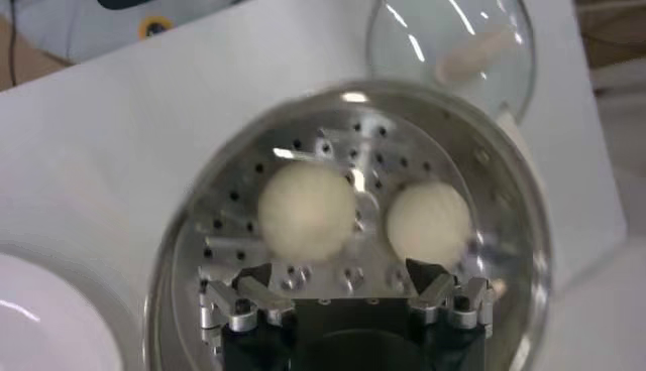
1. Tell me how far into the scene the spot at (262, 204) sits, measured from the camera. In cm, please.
24.1 cm
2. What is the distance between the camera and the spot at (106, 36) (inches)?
30.7 in
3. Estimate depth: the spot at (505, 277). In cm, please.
29.9 cm
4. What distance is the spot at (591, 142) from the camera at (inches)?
22.7 in
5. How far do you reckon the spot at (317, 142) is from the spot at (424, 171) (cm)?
10.4 cm
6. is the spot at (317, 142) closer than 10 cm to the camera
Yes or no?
no
